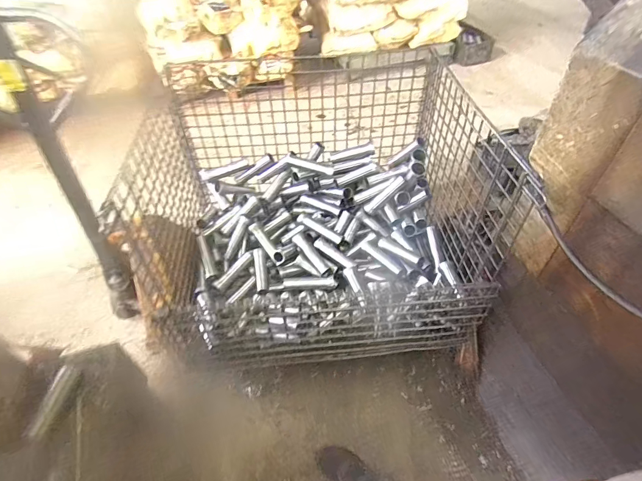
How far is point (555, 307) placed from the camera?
97.7cm

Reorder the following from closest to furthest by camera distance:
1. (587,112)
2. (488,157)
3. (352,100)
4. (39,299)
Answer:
1. (587,112)
2. (488,157)
3. (352,100)
4. (39,299)

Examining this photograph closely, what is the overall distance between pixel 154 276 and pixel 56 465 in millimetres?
472

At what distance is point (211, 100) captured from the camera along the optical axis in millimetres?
1428

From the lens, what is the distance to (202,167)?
156.6cm

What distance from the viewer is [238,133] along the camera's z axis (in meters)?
1.505

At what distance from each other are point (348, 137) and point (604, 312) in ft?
3.459

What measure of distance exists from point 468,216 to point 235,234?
85.6 centimetres

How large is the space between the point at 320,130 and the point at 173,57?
1.445 metres

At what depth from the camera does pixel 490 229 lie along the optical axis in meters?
1.060

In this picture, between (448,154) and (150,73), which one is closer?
(448,154)

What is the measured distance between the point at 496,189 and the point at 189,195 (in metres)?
1.065

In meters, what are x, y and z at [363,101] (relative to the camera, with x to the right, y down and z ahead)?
(0.163, -0.536, 1.465)

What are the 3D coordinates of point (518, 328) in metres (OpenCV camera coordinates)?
(0.586, 0.262, 1.130)

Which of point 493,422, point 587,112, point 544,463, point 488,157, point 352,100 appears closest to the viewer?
point 587,112

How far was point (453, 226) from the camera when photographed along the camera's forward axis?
1.296 metres

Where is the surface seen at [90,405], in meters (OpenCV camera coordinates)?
(-0.489, 0.351, 0.807)

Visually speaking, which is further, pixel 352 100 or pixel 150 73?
pixel 150 73

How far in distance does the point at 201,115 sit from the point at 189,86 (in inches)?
51.59

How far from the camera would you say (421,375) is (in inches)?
53.93

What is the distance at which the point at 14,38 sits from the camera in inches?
82.04

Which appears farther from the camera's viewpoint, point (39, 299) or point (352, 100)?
point (39, 299)

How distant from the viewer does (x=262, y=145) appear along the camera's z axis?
1548 millimetres
